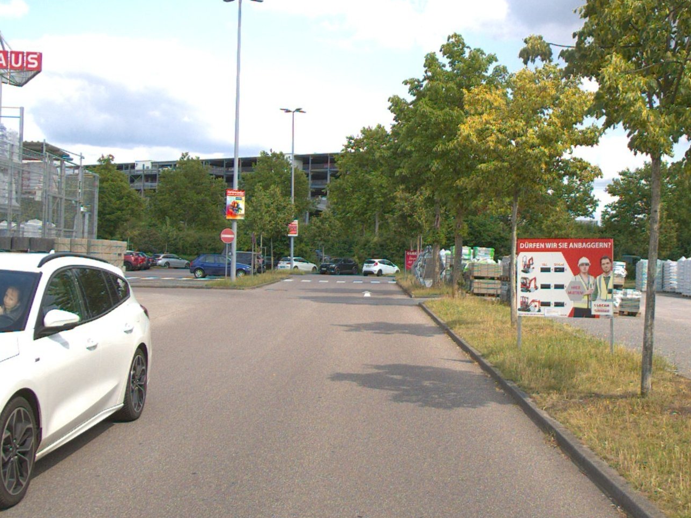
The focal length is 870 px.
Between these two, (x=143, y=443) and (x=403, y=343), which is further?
(x=403, y=343)

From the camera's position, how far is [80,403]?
6.38 m

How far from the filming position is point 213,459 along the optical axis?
6.54m

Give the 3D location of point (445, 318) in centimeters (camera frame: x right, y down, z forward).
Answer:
(231, 131, 1990)

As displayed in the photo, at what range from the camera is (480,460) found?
656 centimetres

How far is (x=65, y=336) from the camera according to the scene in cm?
623

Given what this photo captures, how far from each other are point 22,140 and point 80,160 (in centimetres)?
343

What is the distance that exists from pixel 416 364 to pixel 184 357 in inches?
136

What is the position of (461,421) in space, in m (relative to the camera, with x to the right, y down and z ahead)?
(1.08, 1.45, 8.04)

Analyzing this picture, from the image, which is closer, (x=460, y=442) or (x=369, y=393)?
(x=460, y=442)

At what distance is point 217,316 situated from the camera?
21.4 meters

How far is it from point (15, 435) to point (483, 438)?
3.79m

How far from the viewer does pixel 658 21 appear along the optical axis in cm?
770

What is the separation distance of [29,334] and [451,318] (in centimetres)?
1432

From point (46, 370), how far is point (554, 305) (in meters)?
7.52

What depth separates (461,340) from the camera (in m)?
15.1

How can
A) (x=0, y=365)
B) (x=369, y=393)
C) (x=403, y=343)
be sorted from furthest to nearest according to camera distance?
(x=403, y=343) → (x=369, y=393) → (x=0, y=365)

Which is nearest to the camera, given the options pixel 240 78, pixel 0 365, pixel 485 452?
pixel 0 365

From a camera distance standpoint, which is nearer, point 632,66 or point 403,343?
point 632,66

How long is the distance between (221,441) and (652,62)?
520cm

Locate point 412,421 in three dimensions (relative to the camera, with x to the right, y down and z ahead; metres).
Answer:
(0.63, 1.46, 8.10)

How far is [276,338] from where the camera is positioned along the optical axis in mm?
16009

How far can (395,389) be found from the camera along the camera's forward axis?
993 cm
